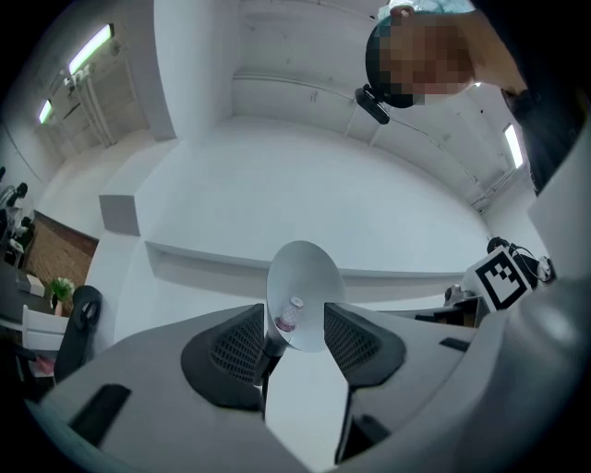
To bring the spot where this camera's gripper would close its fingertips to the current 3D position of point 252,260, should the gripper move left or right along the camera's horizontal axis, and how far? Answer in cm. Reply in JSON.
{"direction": "left", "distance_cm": 19.9}

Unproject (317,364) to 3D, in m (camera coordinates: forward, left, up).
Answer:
(0.529, -0.099, -0.621)

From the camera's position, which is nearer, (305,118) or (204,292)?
(204,292)

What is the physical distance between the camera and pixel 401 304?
2.446ft

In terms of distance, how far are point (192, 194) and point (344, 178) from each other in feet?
3.31

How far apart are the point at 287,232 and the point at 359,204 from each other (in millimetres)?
533

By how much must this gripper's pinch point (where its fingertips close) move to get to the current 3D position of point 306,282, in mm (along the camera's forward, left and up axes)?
(103, -7, -20)

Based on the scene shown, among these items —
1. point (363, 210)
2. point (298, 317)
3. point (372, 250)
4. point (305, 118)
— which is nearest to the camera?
point (298, 317)

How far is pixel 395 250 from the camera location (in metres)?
0.74

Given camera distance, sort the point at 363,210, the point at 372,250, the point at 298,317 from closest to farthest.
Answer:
1. the point at 298,317
2. the point at 372,250
3. the point at 363,210

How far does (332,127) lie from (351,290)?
66.78 inches

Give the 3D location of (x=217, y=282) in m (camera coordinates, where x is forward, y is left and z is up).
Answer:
(0.632, 0.399, -0.235)

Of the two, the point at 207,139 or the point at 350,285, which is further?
the point at 207,139

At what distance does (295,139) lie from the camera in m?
1.12

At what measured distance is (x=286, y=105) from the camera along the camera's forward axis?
1.19 metres

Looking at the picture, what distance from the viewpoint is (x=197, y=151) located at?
2.709 feet

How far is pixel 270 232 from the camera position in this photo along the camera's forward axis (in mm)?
646

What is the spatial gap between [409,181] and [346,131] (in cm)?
90.9

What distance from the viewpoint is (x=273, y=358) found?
0.20 metres

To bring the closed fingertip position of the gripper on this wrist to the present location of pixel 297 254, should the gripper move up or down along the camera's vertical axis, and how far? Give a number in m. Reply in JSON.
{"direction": "up", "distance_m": 0.025}

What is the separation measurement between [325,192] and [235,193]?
533mm

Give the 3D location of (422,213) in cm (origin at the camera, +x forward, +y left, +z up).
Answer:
(100.7, -114.2, 20.0)

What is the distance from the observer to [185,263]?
2.076ft

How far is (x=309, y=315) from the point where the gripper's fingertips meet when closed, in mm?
125

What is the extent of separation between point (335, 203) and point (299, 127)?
1090 millimetres

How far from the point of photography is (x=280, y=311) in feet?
0.66

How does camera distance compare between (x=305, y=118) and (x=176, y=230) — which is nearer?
(x=176, y=230)
